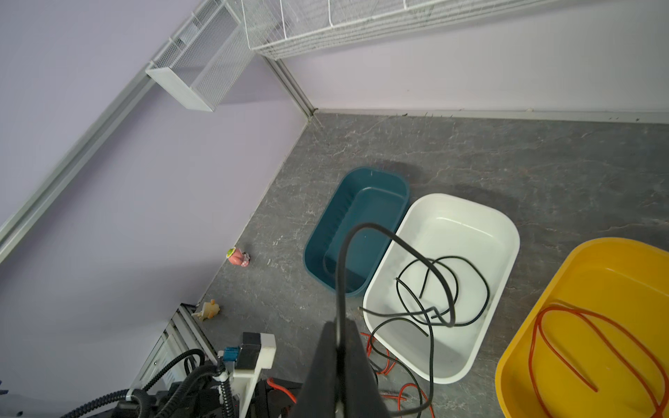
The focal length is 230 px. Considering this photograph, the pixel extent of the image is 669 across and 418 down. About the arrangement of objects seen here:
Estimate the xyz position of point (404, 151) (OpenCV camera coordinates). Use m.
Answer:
(0.159, -0.113, 0.567)

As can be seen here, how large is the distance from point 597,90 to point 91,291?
3.541 feet

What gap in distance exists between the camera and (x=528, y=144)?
436 mm

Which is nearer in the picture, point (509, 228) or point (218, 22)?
point (509, 228)

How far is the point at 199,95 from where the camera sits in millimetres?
472

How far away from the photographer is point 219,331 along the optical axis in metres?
0.591

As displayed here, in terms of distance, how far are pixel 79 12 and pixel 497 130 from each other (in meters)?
0.840

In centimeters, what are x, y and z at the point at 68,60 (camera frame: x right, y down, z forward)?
(-51.5, -25.0, 44.5)

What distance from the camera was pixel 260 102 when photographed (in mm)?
744

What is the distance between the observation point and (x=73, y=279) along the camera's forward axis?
1.675 feet

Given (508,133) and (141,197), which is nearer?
(508,133)

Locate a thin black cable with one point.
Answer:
(338, 282)

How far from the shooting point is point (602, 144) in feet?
1.247

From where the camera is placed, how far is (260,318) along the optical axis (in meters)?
0.549

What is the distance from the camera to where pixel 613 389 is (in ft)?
0.873

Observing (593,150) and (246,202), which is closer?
(593,150)

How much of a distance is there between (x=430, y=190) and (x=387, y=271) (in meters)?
0.188

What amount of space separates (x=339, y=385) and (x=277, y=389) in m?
0.338
